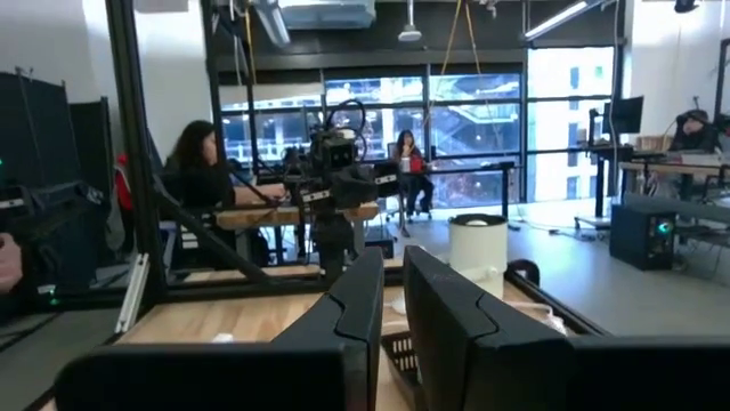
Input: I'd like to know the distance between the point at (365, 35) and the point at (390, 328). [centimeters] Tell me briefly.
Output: My estimate is 422 cm.
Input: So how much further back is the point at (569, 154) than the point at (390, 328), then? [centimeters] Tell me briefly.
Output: Roughly 411 cm.
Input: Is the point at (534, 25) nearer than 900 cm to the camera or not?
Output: Yes
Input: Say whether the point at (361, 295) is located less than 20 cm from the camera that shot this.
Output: Yes
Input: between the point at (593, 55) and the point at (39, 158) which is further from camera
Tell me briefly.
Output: Looks like the point at (593, 55).
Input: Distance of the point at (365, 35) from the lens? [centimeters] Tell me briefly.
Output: Approximately 425 cm.
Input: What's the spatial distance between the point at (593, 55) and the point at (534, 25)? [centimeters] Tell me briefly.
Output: Looks like 87 cm.
